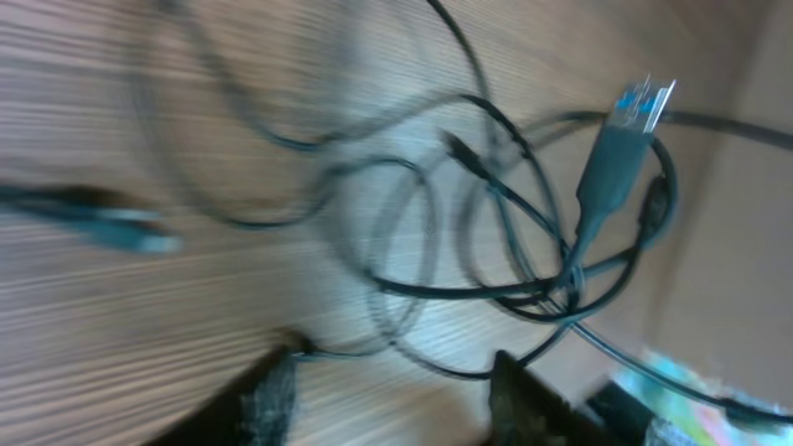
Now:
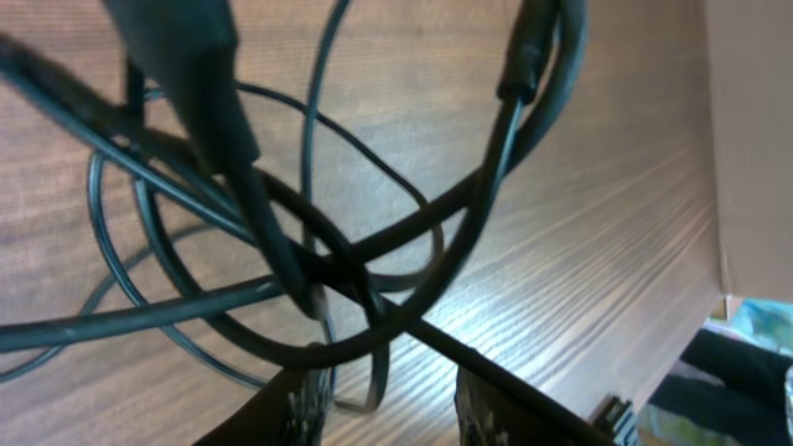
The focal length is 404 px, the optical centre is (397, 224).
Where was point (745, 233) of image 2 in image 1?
[683, 300]
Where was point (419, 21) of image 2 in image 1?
[564, 51]
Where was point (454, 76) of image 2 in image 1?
[566, 102]
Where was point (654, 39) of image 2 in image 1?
[691, 123]
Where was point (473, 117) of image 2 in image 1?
[564, 138]
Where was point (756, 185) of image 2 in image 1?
[708, 266]
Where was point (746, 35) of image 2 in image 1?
[751, 147]
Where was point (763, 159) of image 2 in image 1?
[722, 248]
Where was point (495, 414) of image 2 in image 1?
on the gripper
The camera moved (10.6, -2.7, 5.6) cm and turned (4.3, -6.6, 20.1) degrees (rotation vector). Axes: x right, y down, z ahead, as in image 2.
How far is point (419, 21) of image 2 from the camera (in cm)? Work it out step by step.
Match in image 1: (564, 51)
Lens distortion: small
With the camera's turn undone = (564, 51) rotated by (-4.3, 6.6, -20.1) degrees = (546, 24)
Shift in x = 546 - 419 = 127 px
Pixels from centre = 546 - 397 = 149 px
Depth = (focal length · move right - pixels from centre · move ahead) / shift = (404 · 10.6 - 149 · 5.6) / 127 = (4282.4 - 834.4) / 127 = 3448 / 127 = 27.1 cm
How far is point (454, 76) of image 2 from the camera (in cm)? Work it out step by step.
Match in image 1: (566, 102)
Lens distortion: small
With the camera's turn undone = (566, 102) rotated by (-4.3, 6.6, -20.1) degrees = (568, 69)
Shift in x = 568 - 454 = 114 px
Pixels from centre = 568 - 397 = 171 px
Depth = (focal length · move right - pixels from centre · move ahead) / shift = (404 · 10.6 - 171 · 5.6) / 114 = (4282.4 - 957.6) / 114 = 3324.8 / 114 = 29.2 cm
